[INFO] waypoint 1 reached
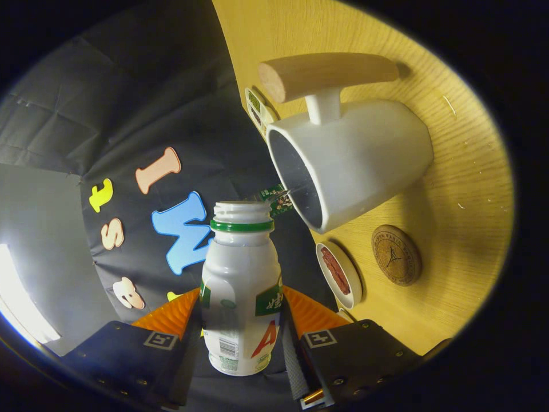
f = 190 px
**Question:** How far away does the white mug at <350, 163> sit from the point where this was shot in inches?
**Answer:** 2.9

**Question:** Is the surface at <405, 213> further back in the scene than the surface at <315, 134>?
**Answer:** Yes

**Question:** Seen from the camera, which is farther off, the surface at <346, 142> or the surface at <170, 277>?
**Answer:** surface at <170, 277>

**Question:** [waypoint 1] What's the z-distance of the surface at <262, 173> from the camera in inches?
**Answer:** 31.6

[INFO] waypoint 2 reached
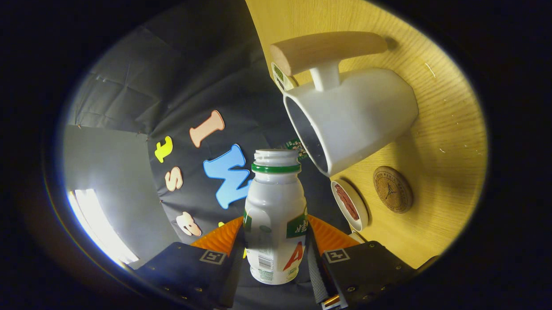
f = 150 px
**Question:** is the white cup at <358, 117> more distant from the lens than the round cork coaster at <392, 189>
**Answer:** No

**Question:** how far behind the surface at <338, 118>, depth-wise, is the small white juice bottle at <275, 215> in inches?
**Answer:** 1.0

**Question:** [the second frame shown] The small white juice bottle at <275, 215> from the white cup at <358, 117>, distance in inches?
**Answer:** 3.5

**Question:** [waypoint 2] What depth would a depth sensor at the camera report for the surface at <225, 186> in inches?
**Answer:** 32.8

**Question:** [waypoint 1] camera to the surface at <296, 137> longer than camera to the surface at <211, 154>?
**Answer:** No

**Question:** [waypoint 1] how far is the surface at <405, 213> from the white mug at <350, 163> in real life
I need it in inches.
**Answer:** 3.9

